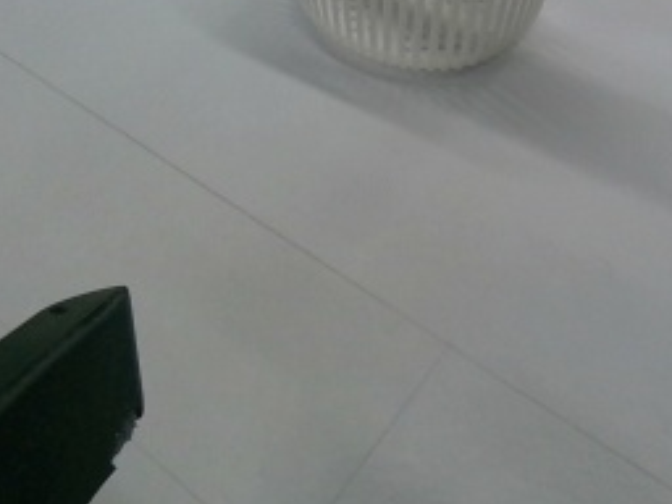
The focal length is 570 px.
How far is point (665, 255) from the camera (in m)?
0.220
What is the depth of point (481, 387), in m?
0.199
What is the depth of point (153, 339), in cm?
21.1
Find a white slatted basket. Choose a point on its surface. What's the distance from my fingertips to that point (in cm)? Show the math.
Where the fingertips would meet: pixel (411, 310), depth ≈ 11.2 cm
White slatted basket: pixel (423, 17), depth ≈ 23.6 cm
Forward = object depth − fingertip depth = 23.6 − 11.2 = 12.4 cm
Right of the fingertips ≈ 1.5 cm
Down from the fingertips ≈ -11.5 cm
Distance = √(forward² + right² + down²) = √(12.4² + 1.5² + (-11.5)²) = 17.0 cm
